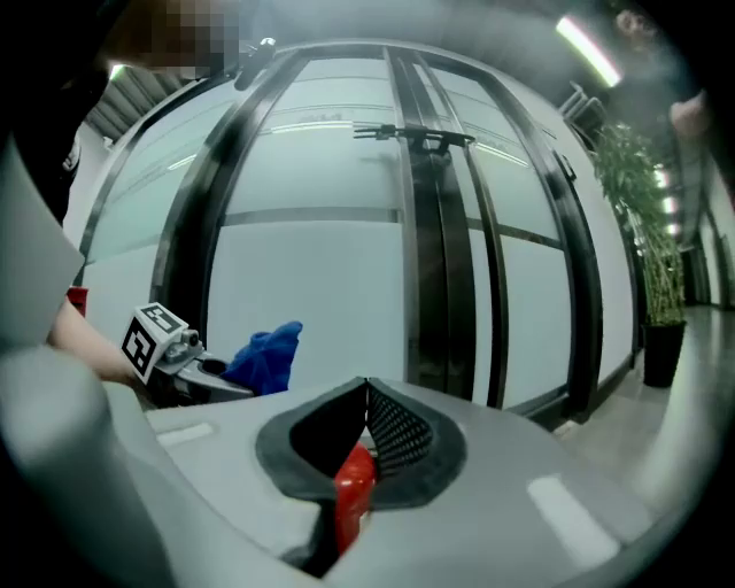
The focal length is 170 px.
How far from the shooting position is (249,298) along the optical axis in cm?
43.1

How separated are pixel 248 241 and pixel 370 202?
38.9cm

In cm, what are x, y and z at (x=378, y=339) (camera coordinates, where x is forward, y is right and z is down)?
(43.6, 2.6, 12.2)

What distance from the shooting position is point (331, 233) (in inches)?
18.48

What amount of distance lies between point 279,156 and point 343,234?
0.427 meters

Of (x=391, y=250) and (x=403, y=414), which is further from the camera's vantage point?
(x=391, y=250)

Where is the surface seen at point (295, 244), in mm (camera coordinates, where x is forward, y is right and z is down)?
(459, -206, -137)

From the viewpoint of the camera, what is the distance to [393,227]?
0.483m

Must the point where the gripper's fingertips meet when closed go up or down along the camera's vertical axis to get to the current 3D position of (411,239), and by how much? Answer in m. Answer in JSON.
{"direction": "up", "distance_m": 0.176}

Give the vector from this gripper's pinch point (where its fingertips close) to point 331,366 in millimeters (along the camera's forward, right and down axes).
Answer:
(314, -89, 140)

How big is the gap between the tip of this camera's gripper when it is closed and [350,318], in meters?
0.336

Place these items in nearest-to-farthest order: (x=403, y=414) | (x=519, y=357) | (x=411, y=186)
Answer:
(x=403, y=414) < (x=411, y=186) < (x=519, y=357)

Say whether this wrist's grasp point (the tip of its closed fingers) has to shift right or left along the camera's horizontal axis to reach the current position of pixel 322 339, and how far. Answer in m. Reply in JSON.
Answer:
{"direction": "left", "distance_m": 0.112}

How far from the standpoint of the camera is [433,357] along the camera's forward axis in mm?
428

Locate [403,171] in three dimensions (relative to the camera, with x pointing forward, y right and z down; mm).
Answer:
(412, 96, -329)

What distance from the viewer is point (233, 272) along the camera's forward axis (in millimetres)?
437

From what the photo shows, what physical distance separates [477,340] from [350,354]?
0.360m

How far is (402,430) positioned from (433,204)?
0.573 metres

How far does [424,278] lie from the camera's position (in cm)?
45.6

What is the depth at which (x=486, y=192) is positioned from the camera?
418 millimetres

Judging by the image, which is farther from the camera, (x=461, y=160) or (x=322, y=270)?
(x=461, y=160)

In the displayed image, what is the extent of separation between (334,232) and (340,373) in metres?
0.384

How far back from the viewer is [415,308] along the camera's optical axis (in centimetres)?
36.0

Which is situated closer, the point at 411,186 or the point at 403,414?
the point at 403,414

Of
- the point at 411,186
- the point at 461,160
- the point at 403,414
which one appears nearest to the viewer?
the point at 403,414

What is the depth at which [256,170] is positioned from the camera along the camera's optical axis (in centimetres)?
48.7

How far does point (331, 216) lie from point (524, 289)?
69.4cm
